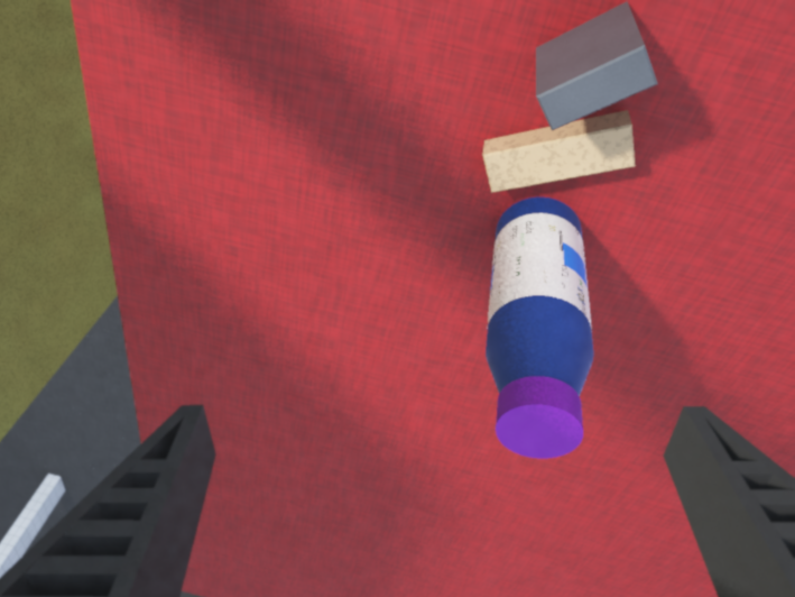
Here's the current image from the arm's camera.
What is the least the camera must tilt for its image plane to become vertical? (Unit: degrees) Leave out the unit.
49

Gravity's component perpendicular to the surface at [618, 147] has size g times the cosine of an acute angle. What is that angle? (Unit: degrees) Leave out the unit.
0

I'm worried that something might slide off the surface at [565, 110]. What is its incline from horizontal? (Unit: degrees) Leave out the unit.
0

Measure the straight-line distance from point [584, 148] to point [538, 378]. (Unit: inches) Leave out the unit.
4.2

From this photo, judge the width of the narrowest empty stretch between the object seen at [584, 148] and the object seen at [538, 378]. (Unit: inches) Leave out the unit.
0.6

